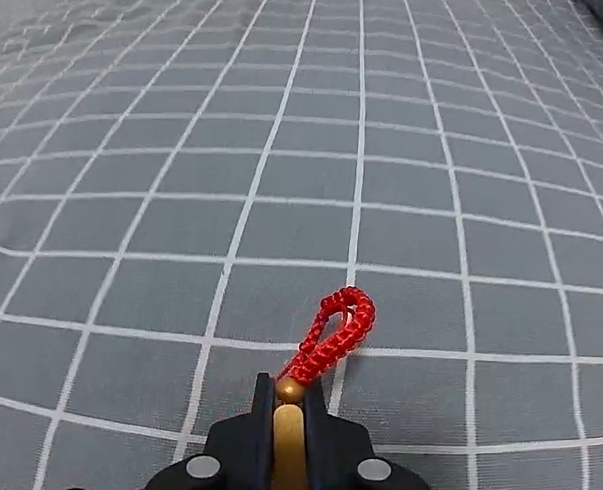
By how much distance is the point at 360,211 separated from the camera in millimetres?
190

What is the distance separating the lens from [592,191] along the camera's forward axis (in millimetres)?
213

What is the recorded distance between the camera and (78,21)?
1.207ft

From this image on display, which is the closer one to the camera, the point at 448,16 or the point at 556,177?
the point at 556,177

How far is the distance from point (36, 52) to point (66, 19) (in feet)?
0.266

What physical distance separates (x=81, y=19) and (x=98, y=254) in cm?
36.7

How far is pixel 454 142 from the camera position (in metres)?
0.232

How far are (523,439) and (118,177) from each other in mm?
221

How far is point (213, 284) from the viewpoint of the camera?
0.161 metres

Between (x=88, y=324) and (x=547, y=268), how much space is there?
0.204 m

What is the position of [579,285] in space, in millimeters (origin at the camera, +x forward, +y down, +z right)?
(166, 16, 133)

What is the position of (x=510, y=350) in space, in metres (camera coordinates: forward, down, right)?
(0.146, 0.040, 0.083)

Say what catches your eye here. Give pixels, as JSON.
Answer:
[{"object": "red cord bracelet", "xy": [335, 334]}]

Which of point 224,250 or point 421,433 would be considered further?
point 224,250

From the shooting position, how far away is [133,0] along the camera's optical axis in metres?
0.395

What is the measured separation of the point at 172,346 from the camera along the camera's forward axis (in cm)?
14.3

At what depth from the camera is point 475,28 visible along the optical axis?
36.8 cm

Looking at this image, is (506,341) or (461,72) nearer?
(506,341)
